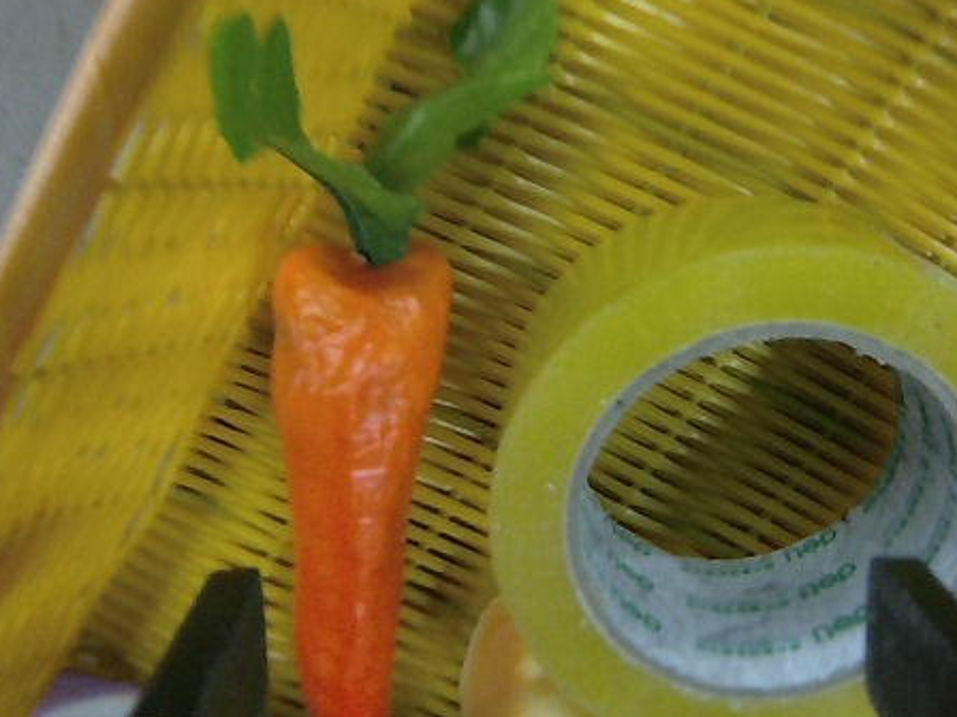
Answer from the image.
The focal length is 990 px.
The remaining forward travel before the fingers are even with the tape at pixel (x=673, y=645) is 3.9 cm.
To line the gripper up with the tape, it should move 2.6 cm to the right and 3.0 cm down.
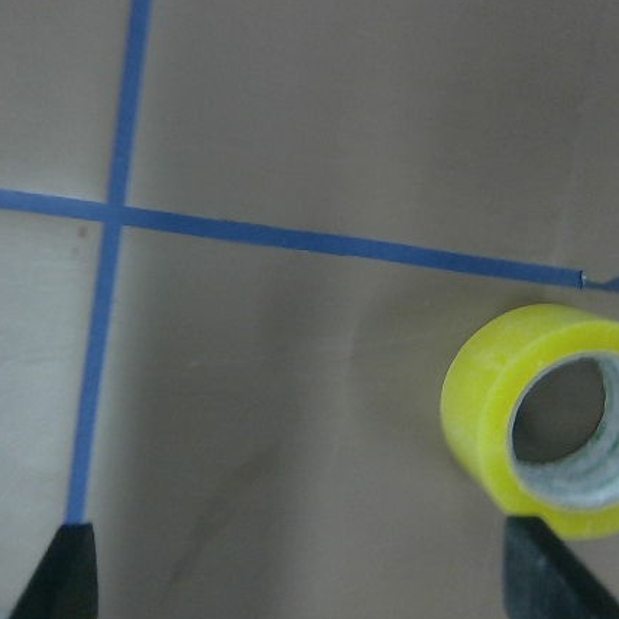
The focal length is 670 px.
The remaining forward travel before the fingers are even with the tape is 18.6 cm.
